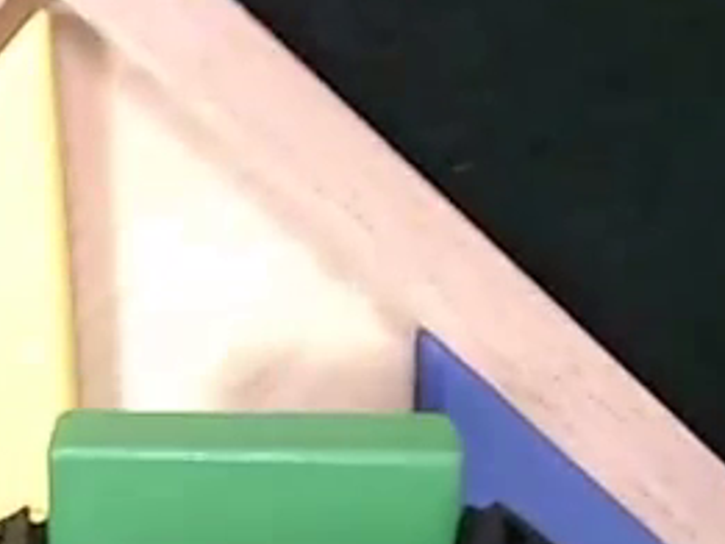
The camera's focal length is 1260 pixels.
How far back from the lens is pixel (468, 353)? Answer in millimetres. The depth of pixel (468, 353) is 149 mm.
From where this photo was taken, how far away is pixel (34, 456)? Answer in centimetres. The distance between the lens and pixel (34, 456) is 14.4 cm.
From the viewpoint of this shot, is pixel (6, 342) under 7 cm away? Nope
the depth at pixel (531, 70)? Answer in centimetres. From where the picture was taken, pixel (531, 70) is about 14.3 cm away.
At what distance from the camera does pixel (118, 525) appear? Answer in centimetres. Pixel (118, 525) lies at roughly 11.9 cm from the camera.
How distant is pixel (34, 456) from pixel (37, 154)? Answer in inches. The actual distance between pixel (37, 154) and pixel (34, 456) is close to 1.4 in.
